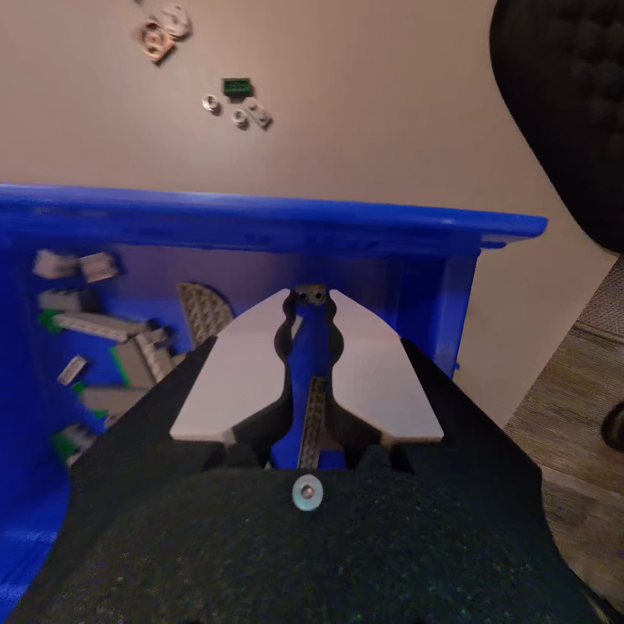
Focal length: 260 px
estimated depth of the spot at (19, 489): 181 millimeters.
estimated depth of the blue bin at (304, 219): 72 millimeters.
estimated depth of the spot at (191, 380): 76 millimeters.
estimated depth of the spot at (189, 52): 147 millimeters.
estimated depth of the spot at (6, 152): 160 millimeters.
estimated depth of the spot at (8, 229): 127 millimeters.
